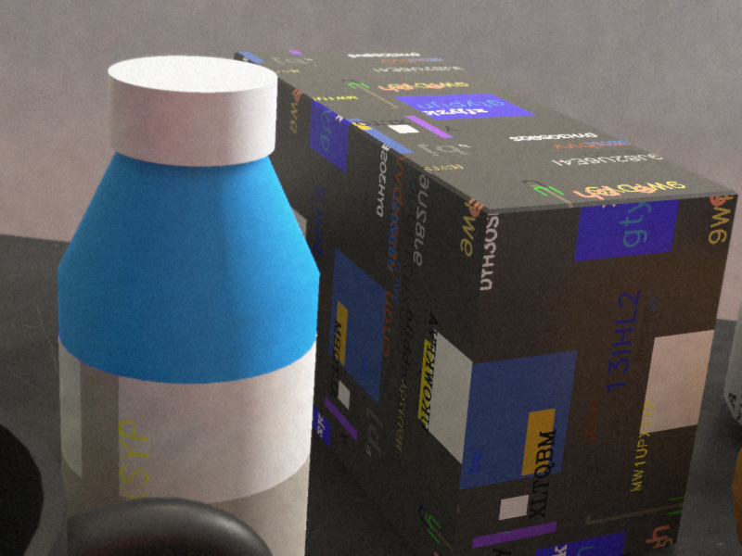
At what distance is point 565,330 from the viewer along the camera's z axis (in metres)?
0.278

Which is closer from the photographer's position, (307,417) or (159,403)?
(159,403)

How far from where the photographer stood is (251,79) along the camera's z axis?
0.224m

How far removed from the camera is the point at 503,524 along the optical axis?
29.1 cm

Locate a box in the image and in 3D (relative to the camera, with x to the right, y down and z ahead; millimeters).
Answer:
(498, 305), at (27, 6, 268)

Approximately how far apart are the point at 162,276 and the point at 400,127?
0.386 feet

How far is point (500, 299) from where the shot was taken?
10.53 inches

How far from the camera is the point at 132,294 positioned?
0.712 feet

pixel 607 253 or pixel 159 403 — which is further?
pixel 607 253

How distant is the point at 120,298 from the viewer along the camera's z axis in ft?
0.714

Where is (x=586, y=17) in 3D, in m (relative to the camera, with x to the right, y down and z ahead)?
(0.102, -0.124, 0.595)

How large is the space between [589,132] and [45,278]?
22.3cm

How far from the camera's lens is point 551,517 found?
29.6 centimetres

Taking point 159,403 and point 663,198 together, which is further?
point 663,198

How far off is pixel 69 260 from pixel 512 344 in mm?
98

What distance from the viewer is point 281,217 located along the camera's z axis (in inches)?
9.01

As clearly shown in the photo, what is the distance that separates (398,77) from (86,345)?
17.9 cm

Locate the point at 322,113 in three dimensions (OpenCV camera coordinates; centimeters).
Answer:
(-1.3, -4.4, 33.5)
